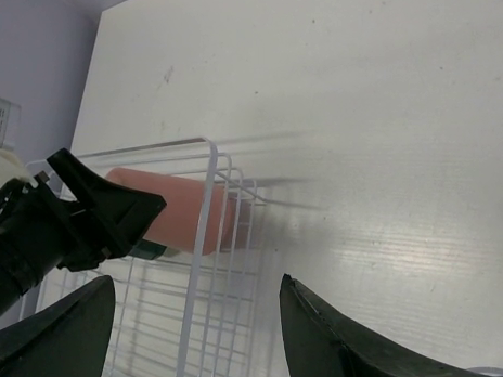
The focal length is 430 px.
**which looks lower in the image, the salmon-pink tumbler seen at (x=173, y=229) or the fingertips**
the fingertips

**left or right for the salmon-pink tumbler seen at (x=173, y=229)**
left

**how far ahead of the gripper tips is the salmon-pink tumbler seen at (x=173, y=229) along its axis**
approximately 8.0 inches

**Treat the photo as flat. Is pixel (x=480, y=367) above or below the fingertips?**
below

